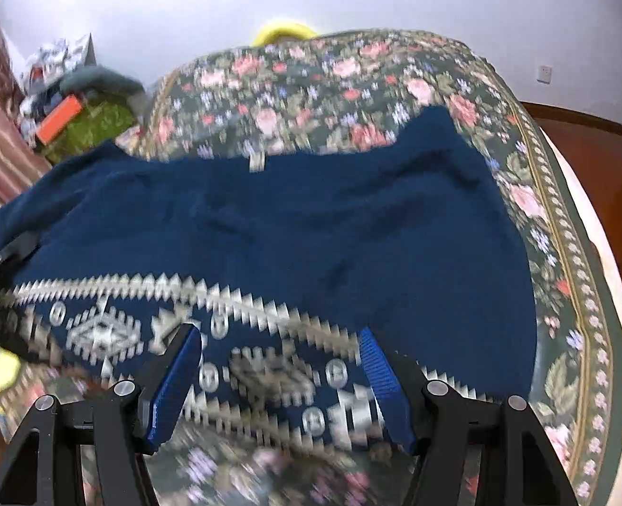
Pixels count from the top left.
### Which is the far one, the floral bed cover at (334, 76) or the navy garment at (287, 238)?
Probably the floral bed cover.

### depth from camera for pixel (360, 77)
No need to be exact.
I'd say 41 cm.

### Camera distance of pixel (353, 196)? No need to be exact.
It's roughly 19 cm from the lens.

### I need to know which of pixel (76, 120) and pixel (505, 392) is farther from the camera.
Pixel (76, 120), I'd say.

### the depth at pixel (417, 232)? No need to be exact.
The camera is 17 cm from pixel (417, 232).

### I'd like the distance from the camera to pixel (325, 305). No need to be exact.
The depth is 16 cm.

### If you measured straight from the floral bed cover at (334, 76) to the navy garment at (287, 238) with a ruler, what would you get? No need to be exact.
Somewhere around 40 cm.

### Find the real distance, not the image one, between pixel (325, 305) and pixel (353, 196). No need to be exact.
It comes to 8 cm.

